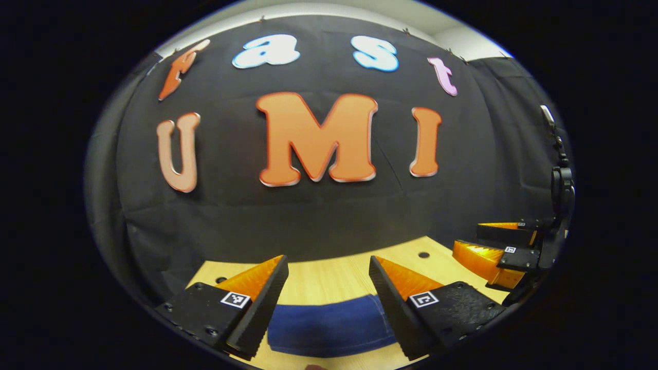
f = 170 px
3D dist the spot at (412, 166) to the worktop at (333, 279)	601 mm.
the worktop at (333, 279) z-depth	538 mm.
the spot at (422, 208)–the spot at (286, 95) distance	803 mm.
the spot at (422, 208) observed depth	707 mm.
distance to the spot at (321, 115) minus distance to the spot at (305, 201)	-86 mm.
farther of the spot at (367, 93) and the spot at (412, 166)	The spot at (412, 166).
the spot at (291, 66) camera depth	407 mm.
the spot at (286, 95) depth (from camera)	439 mm.
